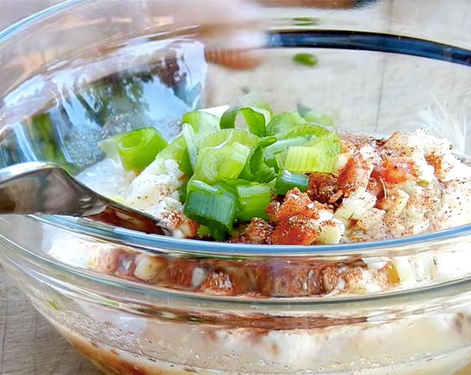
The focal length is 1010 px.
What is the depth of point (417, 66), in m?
0.418
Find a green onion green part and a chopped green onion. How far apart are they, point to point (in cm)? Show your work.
Green onion green part: pixel (309, 160), depth ≈ 32.1 cm
Chopped green onion: pixel (221, 162), depth ≈ 32.6 cm
Difference in the image plane ≈ 2.8 cm
Depth difference = 32.6 - 32.1 = 0.5 cm
Straight-line distance = √(difference in the image plane² + depth difference²) = √(2.8² + 0.5²) = 2.8 cm
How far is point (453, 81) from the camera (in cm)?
41.0
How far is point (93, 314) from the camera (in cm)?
28.6
